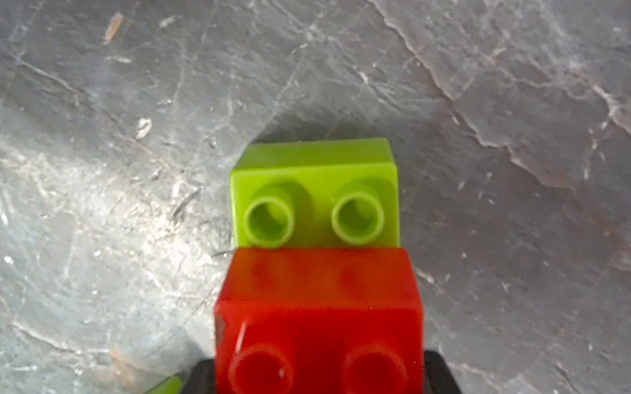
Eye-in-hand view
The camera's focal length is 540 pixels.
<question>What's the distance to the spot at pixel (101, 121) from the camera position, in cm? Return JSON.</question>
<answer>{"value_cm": 12.1}</answer>
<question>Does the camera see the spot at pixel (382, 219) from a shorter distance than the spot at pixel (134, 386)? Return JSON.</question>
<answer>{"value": true}</answer>
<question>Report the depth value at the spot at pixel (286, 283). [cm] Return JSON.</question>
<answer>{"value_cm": 9.1}</answer>
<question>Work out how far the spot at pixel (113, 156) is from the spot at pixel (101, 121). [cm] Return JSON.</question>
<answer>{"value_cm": 0.8}</answer>
